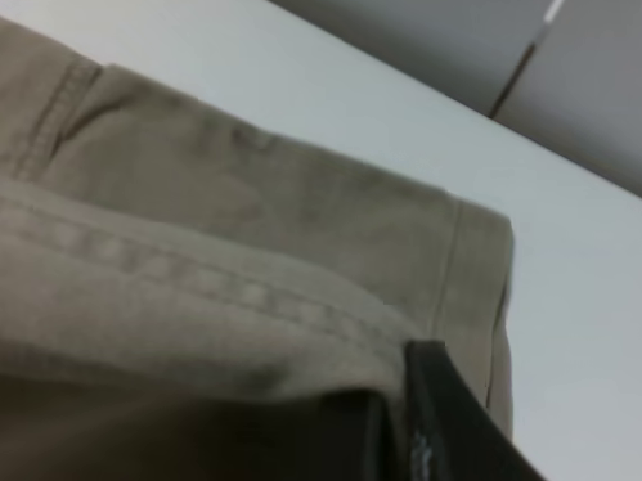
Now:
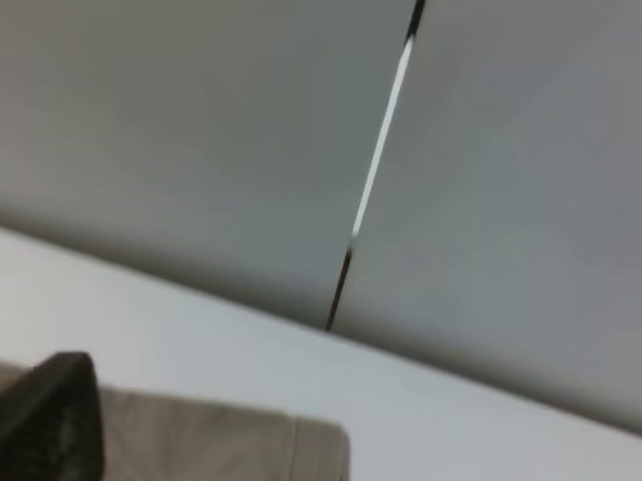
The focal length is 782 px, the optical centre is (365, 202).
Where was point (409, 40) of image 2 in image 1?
out of view
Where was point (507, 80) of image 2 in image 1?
out of view
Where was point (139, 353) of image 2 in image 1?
[287, 94]
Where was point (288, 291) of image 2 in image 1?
[454, 68]
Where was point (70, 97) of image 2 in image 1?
out of view
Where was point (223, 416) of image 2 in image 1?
[376, 180]
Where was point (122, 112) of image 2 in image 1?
out of view
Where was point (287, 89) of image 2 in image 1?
out of view
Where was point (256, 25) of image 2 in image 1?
out of view
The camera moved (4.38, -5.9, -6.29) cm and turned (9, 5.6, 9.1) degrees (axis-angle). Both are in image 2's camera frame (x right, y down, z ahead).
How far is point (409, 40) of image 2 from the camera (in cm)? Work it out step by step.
Match in image 1: out of view, so can't triangulate
Depth by eye ≈ 32.7 cm
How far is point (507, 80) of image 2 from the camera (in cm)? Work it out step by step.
Match in image 1: out of view, so can't triangulate
Depth by eye ≈ 32.9 cm
